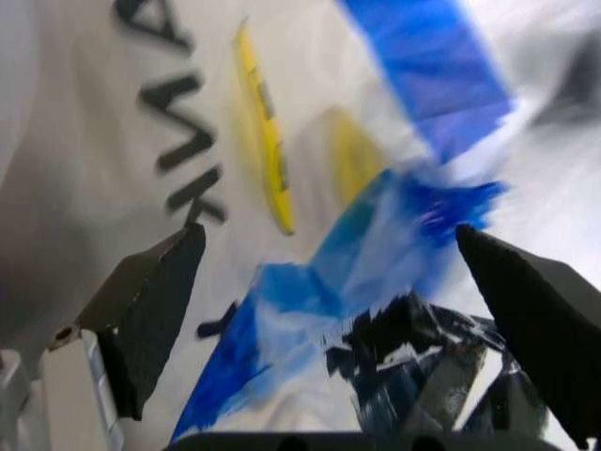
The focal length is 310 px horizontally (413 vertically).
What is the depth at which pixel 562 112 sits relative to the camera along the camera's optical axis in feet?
0.701

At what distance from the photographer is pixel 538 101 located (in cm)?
22.1

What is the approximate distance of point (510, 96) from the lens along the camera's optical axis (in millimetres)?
230

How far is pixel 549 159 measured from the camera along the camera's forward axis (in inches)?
8.74

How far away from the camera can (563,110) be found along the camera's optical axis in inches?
8.40

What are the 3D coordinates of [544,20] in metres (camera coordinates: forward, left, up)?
(0.216, -0.178, 0.112)

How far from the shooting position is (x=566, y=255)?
226 mm

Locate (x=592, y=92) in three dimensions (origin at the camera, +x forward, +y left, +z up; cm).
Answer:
(20.4, -20.0, 6.8)

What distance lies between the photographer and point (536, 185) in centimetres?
22.8

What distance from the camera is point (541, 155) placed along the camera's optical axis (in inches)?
8.84

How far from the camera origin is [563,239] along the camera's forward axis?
22.5 centimetres

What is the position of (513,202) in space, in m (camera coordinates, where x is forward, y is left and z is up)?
(0.237, -0.170, 0.015)
